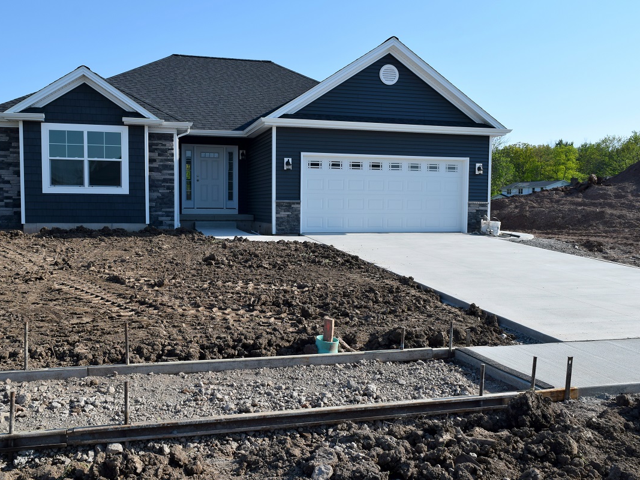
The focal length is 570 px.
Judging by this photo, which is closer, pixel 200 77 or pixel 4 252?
pixel 4 252

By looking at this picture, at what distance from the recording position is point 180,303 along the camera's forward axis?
273 inches

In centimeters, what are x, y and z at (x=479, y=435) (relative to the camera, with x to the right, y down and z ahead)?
(102, 124, 364)

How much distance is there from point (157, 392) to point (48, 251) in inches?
310

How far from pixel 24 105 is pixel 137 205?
3481mm

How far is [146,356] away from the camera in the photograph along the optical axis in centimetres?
492

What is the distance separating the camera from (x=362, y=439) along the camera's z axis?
3.51m

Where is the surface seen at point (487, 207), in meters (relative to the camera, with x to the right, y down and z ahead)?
(4.96, -0.97, 16.96)

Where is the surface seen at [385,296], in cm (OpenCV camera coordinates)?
(89, 76, 770)

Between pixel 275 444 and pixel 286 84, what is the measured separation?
59.6ft

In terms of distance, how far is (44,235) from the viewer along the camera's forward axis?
1303cm

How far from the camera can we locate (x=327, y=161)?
1567 centimetres

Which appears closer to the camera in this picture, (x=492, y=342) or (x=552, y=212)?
(x=492, y=342)

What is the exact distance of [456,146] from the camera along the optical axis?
16650 mm

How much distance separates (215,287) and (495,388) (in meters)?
4.43

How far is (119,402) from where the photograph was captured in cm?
397

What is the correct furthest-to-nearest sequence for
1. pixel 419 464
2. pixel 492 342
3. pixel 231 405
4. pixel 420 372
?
pixel 492 342, pixel 420 372, pixel 231 405, pixel 419 464

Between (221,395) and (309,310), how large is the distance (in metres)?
2.64

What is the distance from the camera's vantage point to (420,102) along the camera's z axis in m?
16.4

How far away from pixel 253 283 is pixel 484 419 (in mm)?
4969

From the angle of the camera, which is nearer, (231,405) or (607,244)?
(231,405)

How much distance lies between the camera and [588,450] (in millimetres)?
3449

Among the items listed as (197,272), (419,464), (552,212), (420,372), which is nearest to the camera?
(419,464)
